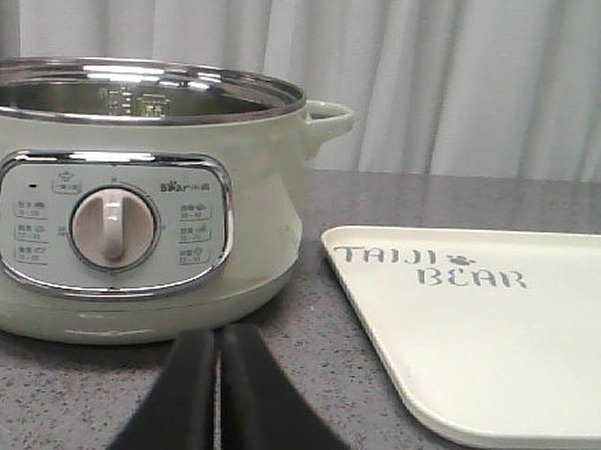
| the tray @ (x=519, y=341) side relative to gripper (left/right) | Right. |
| fingertip plane to the tray @ (x=519, y=341) | 24.4 centimeters. |
